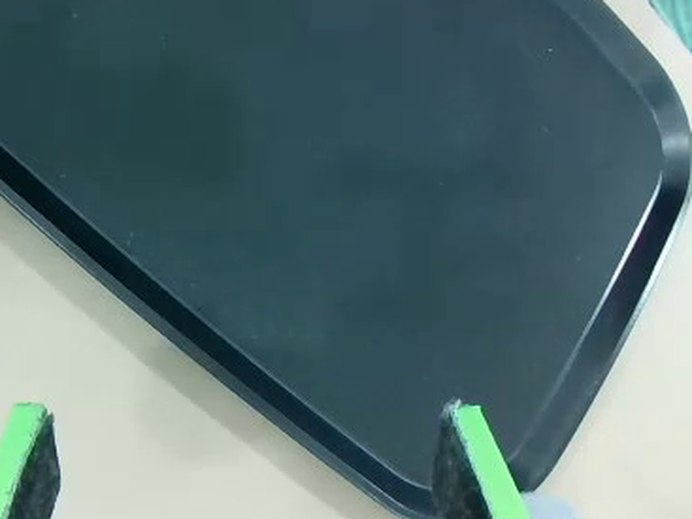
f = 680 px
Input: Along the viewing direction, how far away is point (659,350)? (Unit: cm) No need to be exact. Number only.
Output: 34
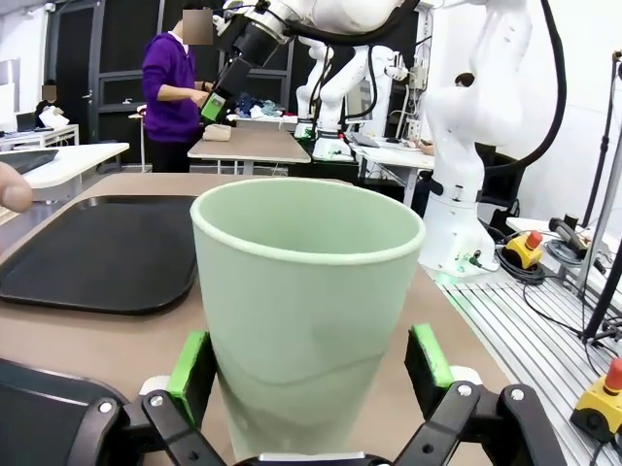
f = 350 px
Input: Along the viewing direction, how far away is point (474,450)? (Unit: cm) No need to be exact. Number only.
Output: 19
